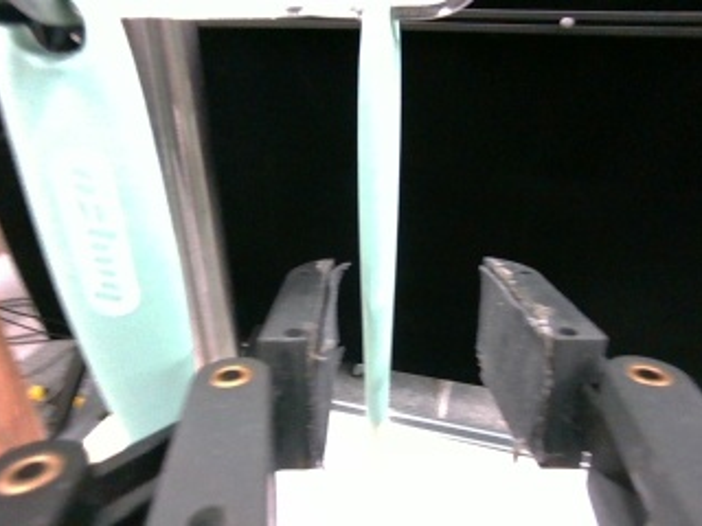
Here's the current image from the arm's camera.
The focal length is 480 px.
The distance from the camera to pixel (284, 95) is 1034 millimetres.
The distance between the lens and pixel (507, 128) is 940 millimetres.
The distance between the lens and pixel (457, 23) is 857 millimetres.
The distance between the camera and pixel (332, 132) comes out to 1044 millimetres.
Pixel (277, 215) and pixel (332, 132) are 261 millimetres apart.
